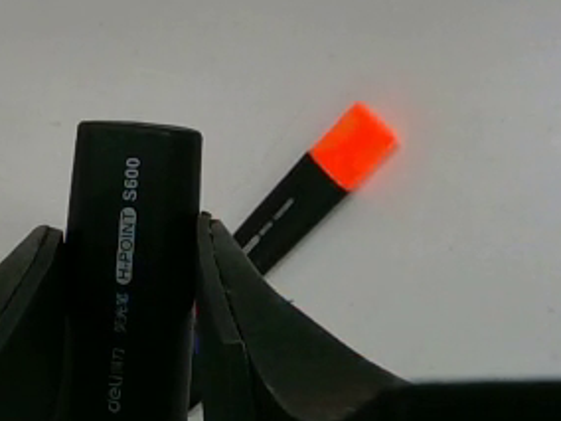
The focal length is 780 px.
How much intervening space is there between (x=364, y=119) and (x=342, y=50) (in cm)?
4.5

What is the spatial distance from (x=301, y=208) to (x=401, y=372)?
8.2cm

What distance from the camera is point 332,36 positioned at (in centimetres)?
38.2

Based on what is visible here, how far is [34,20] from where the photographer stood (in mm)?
469

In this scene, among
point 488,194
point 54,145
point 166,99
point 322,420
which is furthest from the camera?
point 54,145

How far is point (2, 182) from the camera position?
0.462 metres

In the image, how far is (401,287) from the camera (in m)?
0.354

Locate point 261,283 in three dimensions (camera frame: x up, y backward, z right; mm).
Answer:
(-10, -111, -3)

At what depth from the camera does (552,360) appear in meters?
0.327

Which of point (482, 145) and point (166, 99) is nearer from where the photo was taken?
point (482, 145)

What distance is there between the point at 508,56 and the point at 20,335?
0.971 feet

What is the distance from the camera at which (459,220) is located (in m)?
0.348

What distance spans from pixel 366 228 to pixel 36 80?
22.8 centimetres

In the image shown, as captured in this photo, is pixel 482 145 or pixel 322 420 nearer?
pixel 322 420

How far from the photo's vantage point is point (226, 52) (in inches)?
16.01

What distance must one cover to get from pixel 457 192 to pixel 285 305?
25.8 centimetres

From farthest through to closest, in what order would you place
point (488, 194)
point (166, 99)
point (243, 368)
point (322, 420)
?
point (166, 99)
point (488, 194)
point (243, 368)
point (322, 420)

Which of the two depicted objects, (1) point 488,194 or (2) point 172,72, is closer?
(1) point 488,194

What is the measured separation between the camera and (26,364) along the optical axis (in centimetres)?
9.4

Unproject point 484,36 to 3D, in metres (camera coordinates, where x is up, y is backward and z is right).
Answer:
(0.077, -0.352, 0.088)

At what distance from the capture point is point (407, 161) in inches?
14.15

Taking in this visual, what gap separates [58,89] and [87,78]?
2.3cm

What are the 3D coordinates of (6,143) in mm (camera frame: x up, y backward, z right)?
(41, -465, -169)
